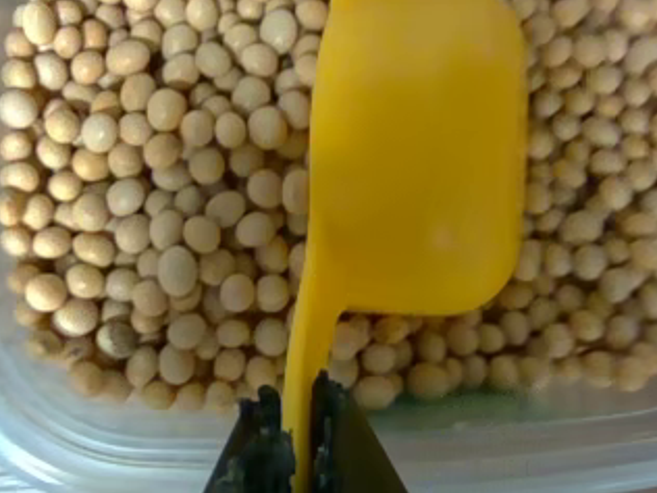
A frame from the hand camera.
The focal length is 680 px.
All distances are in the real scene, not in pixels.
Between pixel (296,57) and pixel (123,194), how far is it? approx 41 millimetres
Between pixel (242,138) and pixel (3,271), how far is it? approx 48 millimetres
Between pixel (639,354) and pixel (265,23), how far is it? approx 96 millimetres
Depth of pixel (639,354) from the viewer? Looks like 136 millimetres.
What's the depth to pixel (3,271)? I'd estimate 111 millimetres.
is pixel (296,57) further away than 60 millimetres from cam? Yes.
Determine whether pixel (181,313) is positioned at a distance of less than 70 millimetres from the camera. No.
